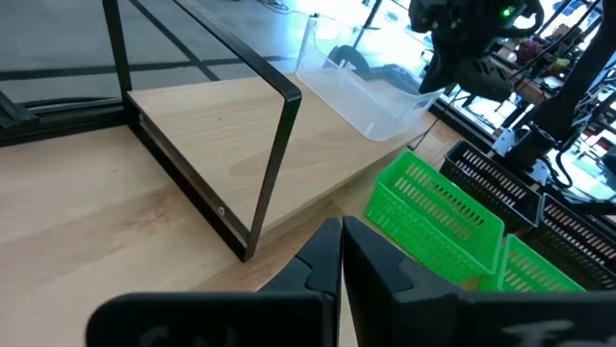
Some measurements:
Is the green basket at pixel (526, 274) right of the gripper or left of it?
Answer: Right.
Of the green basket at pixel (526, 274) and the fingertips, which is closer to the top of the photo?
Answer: The fingertips.
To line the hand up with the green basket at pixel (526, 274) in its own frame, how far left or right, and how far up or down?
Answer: Right by 25.2 centimetres, then down by 18.5 centimetres.
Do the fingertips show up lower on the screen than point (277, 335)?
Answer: No.
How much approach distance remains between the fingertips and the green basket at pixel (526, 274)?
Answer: 21.7 centimetres.
